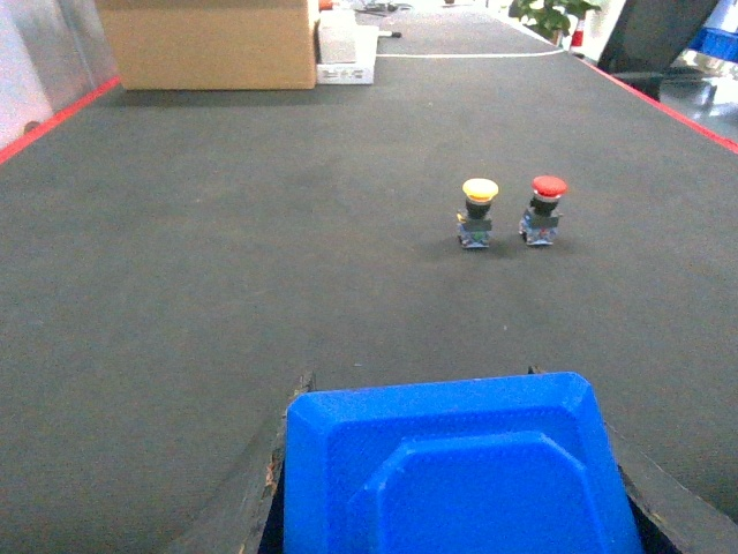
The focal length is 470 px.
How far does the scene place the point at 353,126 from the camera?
2.974 ft

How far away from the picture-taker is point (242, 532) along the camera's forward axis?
0.06 m

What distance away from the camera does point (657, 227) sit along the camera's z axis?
0.61m

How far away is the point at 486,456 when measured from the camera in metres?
0.06

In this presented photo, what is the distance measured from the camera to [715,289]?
0.51 metres

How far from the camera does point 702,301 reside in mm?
487

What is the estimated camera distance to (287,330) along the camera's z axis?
1.488ft

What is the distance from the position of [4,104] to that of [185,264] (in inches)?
25.05

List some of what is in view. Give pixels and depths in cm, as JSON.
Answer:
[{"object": "black belt", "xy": [232, 266], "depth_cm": 54.0}]

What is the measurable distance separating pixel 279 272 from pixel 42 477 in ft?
0.91

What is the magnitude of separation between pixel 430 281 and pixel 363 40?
1.02m

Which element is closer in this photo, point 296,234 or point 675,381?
point 675,381

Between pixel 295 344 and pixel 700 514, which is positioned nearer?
pixel 700 514

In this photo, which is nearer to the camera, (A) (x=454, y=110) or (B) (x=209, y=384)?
(B) (x=209, y=384)

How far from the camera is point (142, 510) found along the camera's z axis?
323 millimetres

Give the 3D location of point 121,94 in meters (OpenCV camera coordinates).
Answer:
(-0.601, -0.454, 1.077)

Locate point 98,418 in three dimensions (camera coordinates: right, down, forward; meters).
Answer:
(-0.229, 0.105, 0.377)

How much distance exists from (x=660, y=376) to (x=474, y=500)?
420 millimetres
